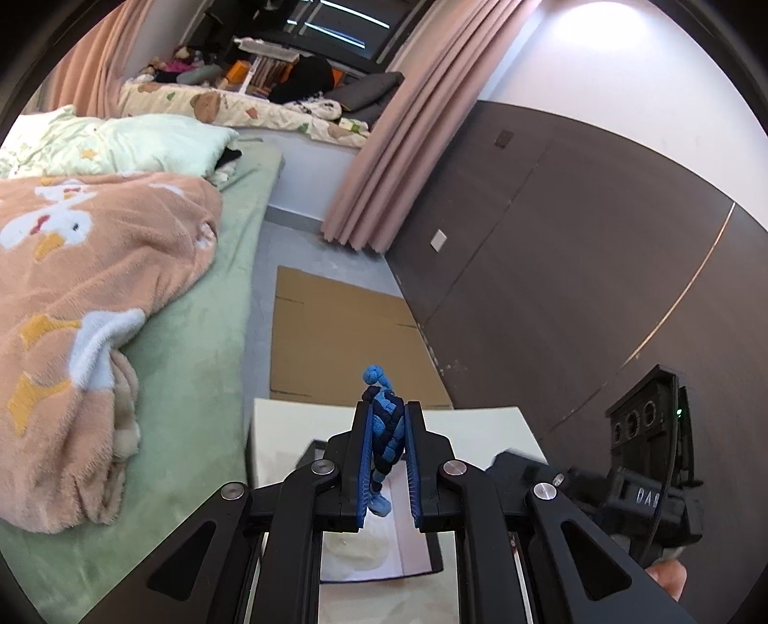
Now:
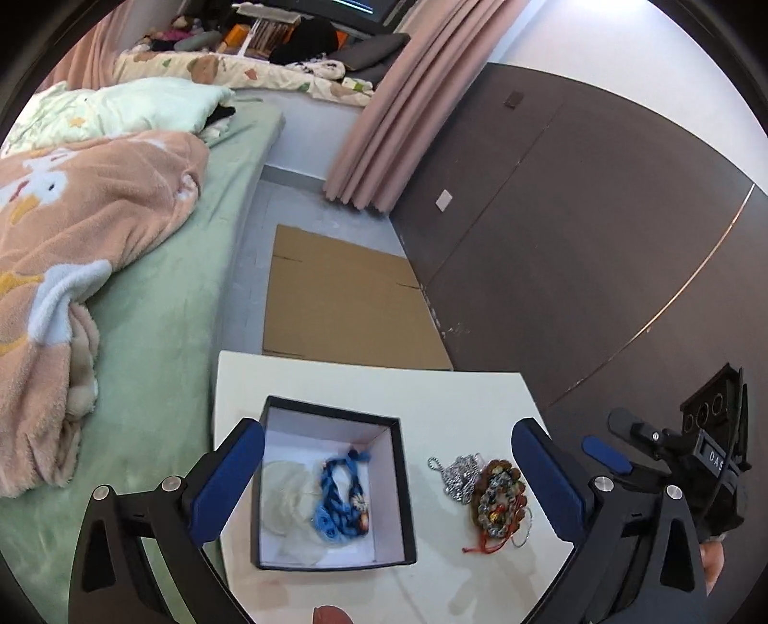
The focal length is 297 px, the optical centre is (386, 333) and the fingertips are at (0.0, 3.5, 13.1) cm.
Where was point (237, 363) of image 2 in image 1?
[272, 410]
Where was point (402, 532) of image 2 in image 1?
[427, 545]
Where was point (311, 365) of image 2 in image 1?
[336, 411]
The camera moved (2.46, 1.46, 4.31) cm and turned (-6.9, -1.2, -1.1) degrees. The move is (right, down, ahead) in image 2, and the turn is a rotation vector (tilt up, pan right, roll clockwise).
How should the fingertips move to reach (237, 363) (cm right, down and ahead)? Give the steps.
Same point in image 1: (272, 410)
Lens distortion: too large to triangulate
Depth by eye ≈ 25.1 cm
Right of the camera ≈ -13.8 cm
Down from the camera ≈ 2.8 cm
Offset = (right, down, depth) − fingertips = (-13.8, 2.8, 25.1) − (0.0, 3.5, 13.1) = (-13.8, -0.7, 12.0) cm
Is that point where the fingertips would close? no
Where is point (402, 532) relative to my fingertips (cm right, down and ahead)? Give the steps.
Same point in image 1: (427, 545)
Lens distortion: too large to triangulate
Depth by eye ≈ 17.6 cm
Right of the camera ≈ 1.1 cm
Down from the camera ≈ 14.1 cm
Offset = (right, down, depth) − fingertips = (1.1, 14.1, 17.6) − (0.0, 3.5, 13.1) = (1.1, 10.6, 4.5) cm
Is that point where the fingertips would close? no
